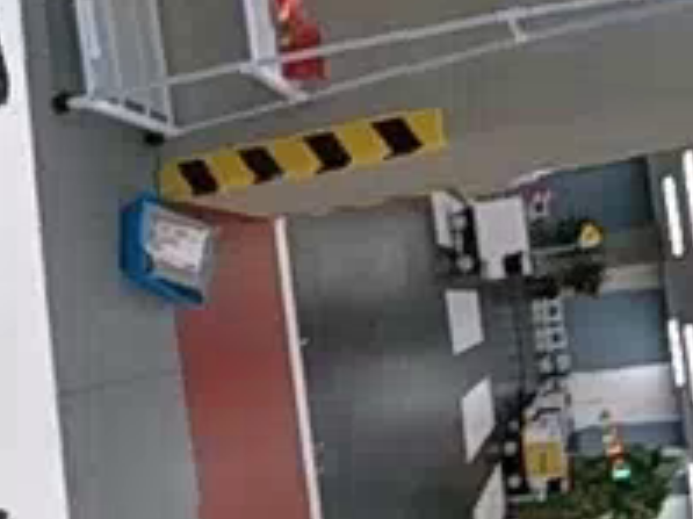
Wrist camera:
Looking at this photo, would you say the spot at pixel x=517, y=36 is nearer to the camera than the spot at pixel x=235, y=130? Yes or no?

Yes.

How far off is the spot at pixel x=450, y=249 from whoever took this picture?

That's 695 cm.

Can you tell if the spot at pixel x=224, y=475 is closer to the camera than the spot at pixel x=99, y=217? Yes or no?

No.

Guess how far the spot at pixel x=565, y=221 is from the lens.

Maybe 1281 cm.

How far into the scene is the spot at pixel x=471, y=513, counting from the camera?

607 cm from the camera.

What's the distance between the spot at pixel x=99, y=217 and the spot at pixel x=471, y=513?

Around 504 cm, point to point.

